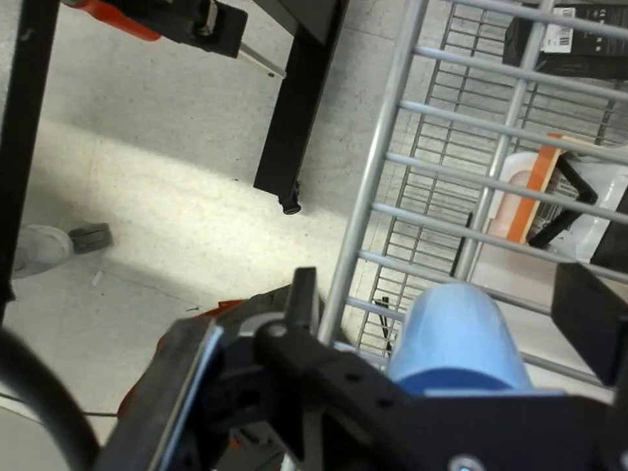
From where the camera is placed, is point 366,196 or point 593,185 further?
point 593,185

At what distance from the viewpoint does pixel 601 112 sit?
0.719 m

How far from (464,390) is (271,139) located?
73.7 centimetres

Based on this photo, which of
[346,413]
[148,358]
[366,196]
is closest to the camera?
[346,413]

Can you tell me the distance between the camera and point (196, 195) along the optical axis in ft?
3.014

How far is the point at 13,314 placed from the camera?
3.481 feet

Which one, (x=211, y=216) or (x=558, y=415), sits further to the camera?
(x=211, y=216)

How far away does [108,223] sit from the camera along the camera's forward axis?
0.971 metres

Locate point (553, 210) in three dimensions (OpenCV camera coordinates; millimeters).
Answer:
(259, -27, 499)

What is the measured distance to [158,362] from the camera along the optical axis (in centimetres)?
10.6

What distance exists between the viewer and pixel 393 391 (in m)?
0.087

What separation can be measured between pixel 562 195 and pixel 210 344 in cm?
48.3

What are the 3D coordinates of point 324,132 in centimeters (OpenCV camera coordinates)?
(2.0, -18.2, 84.9)

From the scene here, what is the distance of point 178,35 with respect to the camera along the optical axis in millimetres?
214

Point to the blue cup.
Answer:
[458, 333]

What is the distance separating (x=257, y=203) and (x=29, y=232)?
0.394 metres

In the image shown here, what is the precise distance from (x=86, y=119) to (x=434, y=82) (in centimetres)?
65.2

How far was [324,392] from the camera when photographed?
0.295 ft
